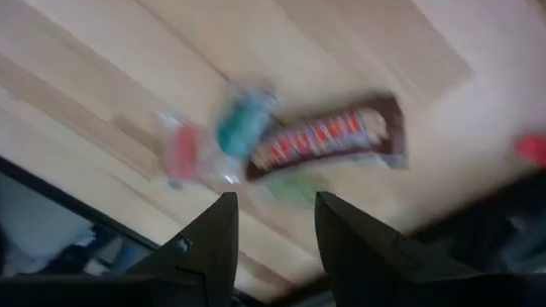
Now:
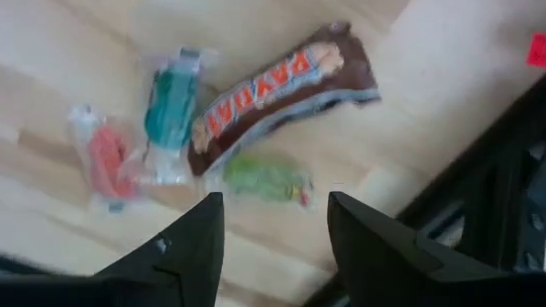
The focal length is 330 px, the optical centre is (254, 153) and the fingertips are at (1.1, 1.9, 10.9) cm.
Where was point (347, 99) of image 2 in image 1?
[383, 159]
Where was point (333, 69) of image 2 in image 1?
[378, 137]
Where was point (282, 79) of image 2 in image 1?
[336, 133]
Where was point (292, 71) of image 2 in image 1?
[345, 129]
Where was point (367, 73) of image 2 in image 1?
[402, 142]
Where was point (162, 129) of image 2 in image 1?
[230, 142]
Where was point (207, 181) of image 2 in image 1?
[255, 185]
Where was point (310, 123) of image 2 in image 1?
[349, 166]
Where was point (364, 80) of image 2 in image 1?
[399, 147]
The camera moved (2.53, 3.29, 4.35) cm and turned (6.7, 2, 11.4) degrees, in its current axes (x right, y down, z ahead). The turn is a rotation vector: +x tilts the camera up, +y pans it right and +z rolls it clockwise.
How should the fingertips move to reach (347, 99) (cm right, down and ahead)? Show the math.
Match in image 1: (383, 159)
Lens distortion: small
Corrected for the turn = (383, 159) rotated by (-6.7, -2, -11.4) degrees = (373, 173)
Disparity in y = 173 - 99 = 74 px
Pixels from centre = 173 - 153 = 20 px
Depth = (focal length * move down - pixels from centre * move ahead) / disparity = (330 * 3.29 - 20 * 4.35) / 74 = (1085.7 - 87) / 74 = 998.7 / 74 = 13.5 cm
Right of the camera = (x - centre x) * depth / focal length = (347 - 254) * 13.5 / 330 = 3.8 cm
Down from the camera = (y - centre y) * depth / focal length = (99 - 153) * 13.5 / 330 = -2.2 cm
From the fingertips = (right, down, depth) - fingertips = (3.8, -2.2, 13.5) - (1.1, 1.9, 10.9) = (2.7, -4.1, 2.6) cm
Is that point where the fingertips would close? no
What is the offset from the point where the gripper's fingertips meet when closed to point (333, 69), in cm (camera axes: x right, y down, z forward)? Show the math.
Match in image 1: (378, 137)
Lens distortion: small
Corrected for the turn = (378, 137) rotated by (-6.7, -2, -11.4) degrees = (363, 153)
Disparity in y = 153 - 69 = 84 px
Pixels from centre = 153 - 153 = 0 px
Depth = (focal length * move down - pixels from centre * move ahead) / disparity = (330 * 3.29 - 0 * 4.35) / 84 = (1085.7 - 0) / 84 = 1085.7 / 84 = 12.9 cm
Right of the camera = (x - centre x) * depth / focal length = (333 - 254) * 12.9 / 330 = 3.1 cm
Down from the camera = (y - centre y) * depth / focal length = (69 - 153) * 12.9 / 330 = -3.3 cm
From the fingertips = (right, down, depth) - fingertips = (3.1, -3.3, 12.9) - (1.1, 1.9, 10.9) = (2.0, -5.2, 2.0) cm
Is that point where the fingertips would close? no
